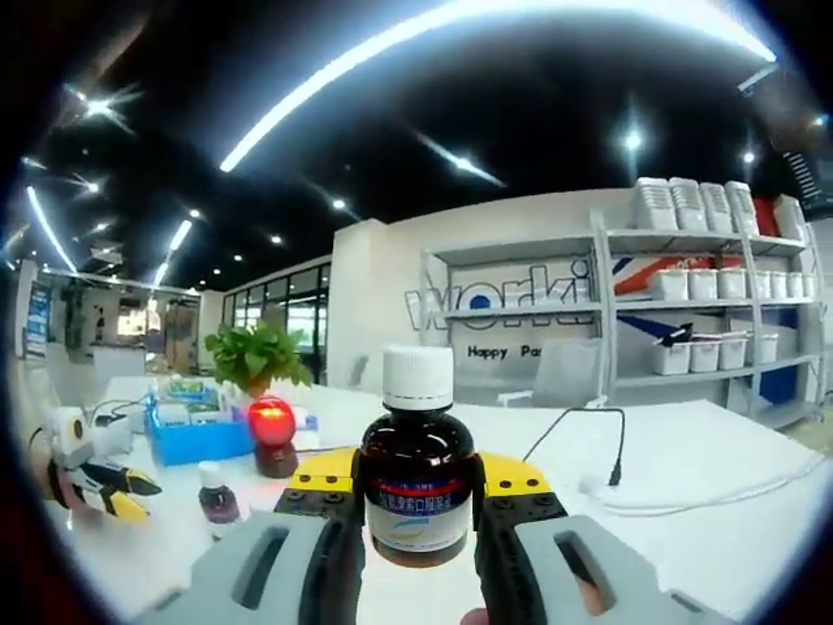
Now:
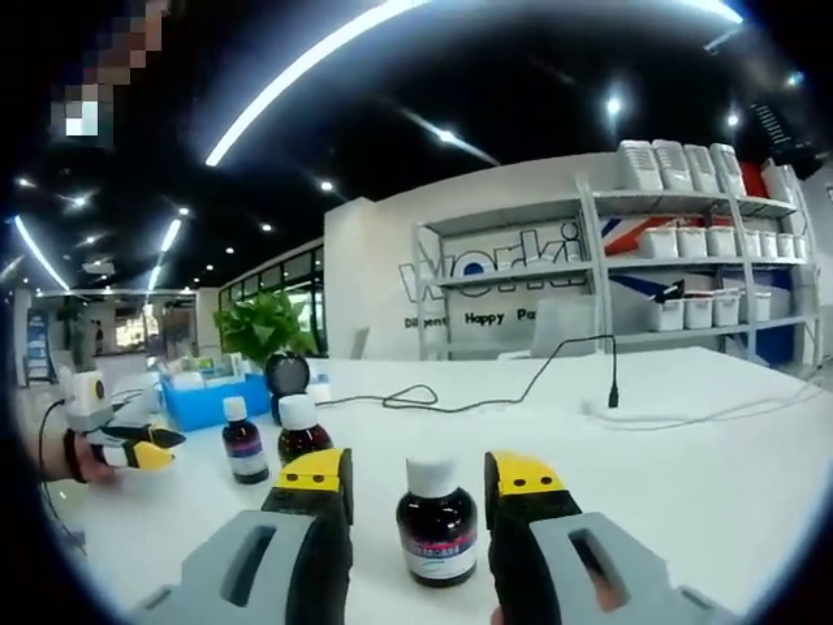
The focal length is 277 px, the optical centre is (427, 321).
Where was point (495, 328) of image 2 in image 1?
[497, 363]
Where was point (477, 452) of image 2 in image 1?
hidden
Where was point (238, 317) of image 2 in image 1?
[231, 343]
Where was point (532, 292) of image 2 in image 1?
[538, 329]
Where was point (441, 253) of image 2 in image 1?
[449, 282]
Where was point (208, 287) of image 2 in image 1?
[214, 290]
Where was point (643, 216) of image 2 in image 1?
[655, 255]
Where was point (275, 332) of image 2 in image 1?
[267, 364]
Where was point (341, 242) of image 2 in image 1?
[349, 262]
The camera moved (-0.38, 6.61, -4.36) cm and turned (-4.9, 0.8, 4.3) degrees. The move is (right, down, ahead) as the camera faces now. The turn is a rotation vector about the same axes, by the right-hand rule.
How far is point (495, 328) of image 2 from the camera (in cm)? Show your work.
In image 1: (497, 363)
Lens distortion: small
With the camera's turn undone = (497, 363) rotated by (4.9, -0.8, -4.3) degrees = (494, 334)
Parallax in y = 334 - 328 = 6 px, too small to triangulate
Depth by eye ≈ 266.8 cm
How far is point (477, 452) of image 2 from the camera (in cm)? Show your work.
In image 1: hidden, so can't triangulate
Depth by eye ≈ 31.9 cm
